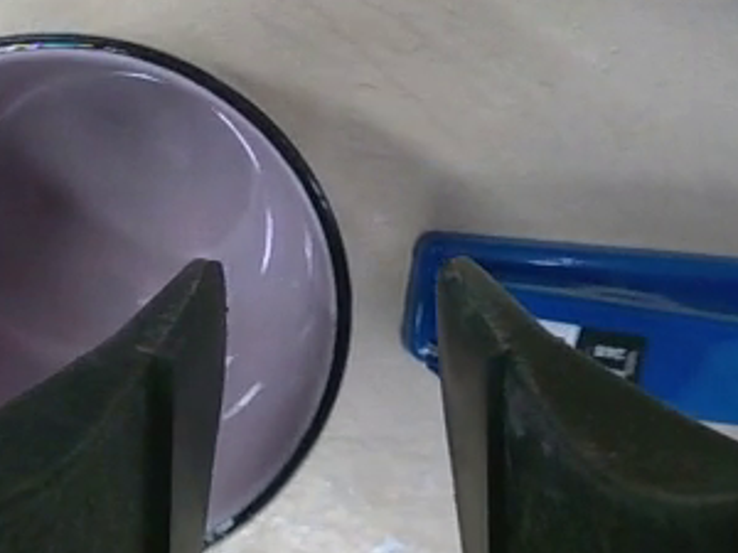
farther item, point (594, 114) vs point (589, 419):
Point (594, 114).
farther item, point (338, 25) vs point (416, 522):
Point (416, 522).
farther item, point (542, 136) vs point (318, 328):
Point (542, 136).
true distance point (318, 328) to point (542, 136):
10.3cm.
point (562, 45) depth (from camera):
23.4cm.
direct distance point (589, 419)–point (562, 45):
16.6cm.
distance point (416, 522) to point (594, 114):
11.6cm.
